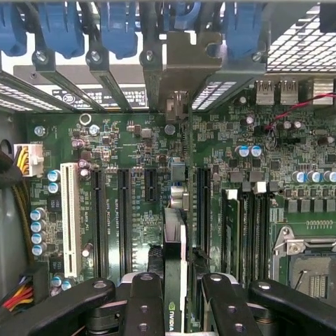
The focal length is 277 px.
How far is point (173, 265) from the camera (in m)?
0.125
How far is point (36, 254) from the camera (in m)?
0.210
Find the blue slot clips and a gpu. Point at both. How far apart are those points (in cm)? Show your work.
Blue slot clips: pixel (118, 31), depth ≈ 9.0 cm
Gpu: pixel (174, 254), depth ≈ 12.5 cm
Offset across the image ≈ 8.6 cm
Depth offset = 12.5 - 9.0 = 3.5 cm
Total distance = sqrt(offset across the image^2 + depth offset^2) = sqrt(8.6^2 + 3.5^2) = 9.3 cm
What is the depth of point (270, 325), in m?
0.094
